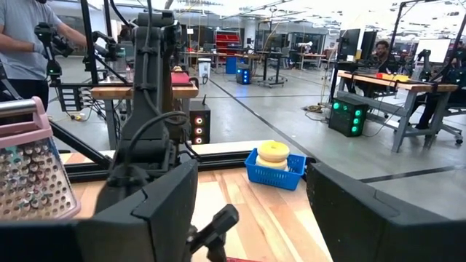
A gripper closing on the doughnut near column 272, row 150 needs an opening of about eight centimetres.
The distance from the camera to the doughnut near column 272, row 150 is sixty-two centimetres.
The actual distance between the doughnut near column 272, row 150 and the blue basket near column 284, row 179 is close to eight centimetres.
